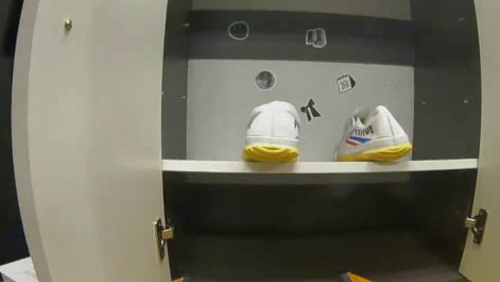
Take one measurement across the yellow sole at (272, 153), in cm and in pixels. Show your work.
True size ≈ 6.4 cm
Edge pixels: (242, 153), (298, 153)
Apparent size = 298 − 242 = 56 px
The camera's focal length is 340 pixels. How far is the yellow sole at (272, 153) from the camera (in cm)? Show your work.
Depth = focal length × true size ÷ apparent size = 340 × 6.4 ÷ 56 = 38.9 cm
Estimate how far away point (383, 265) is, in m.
0.48
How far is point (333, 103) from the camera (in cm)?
68.6
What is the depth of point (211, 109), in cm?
67.1
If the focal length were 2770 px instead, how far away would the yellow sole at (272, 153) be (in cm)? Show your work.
Depth = focal length × true size ÷ apparent size = 2770 × 6.4 ÷ 56 = 316.6 cm
